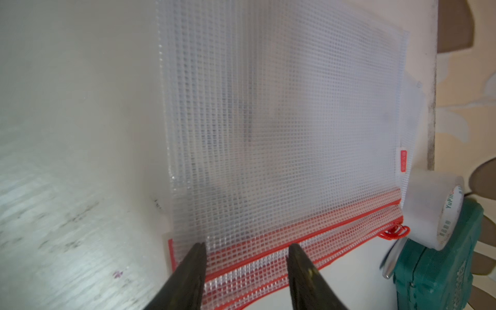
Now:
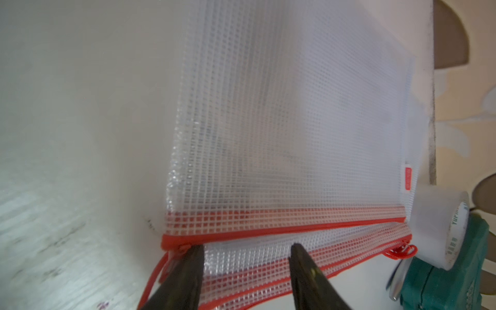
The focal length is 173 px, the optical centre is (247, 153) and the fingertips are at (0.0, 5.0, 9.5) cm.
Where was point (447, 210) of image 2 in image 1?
[441, 195]
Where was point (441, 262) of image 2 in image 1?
[433, 243]
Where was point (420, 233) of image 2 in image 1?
[414, 217]
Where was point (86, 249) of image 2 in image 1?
[101, 225]
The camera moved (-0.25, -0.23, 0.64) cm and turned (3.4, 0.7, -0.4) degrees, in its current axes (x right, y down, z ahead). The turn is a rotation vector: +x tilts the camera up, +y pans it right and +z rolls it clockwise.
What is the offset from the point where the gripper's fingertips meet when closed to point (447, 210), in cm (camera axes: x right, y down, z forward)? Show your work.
In image 1: (441, 195)
Lens distortion: small
With the camera's turn undone = (441, 195) rotated by (-3.4, -0.7, 0.4) degrees = (439, 207)
Shift in x = 439 − 447 = -8 px, too small to triangulate
Depth ≈ 20.3 cm
Right of the camera ≈ 23.6 cm
Down from the camera ≈ 6.3 cm
From the fingertips = (right, down, depth) − fingertips = (23.6, 6.3, 20.3) − (0.0, 5.0, 9.5) = (23.6, 1.3, 10.8) cm
Between the fingers? no
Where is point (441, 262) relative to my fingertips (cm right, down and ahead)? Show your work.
In image 1: (433, 243)
Lens distortion: small
With the camera's turn undone = (433, 243) rotated by (-3.4, -0.7, 0.4) degrees = (434, 257)
Shift in x = 434 − 441 = -7 px, too small to triangulate
Depth ≈ 20.8 cm
Right of the camera ≈ 23.4 cm
Down from the camera ≈ 12.2 cm
From the fingertips = (right, down, depth) − fingertips = (23.4, 12.2, 20.8) − (0.0, 5.0, 9.5) = (23.4, 7.2, 11.3) cm
Between the fingers? no
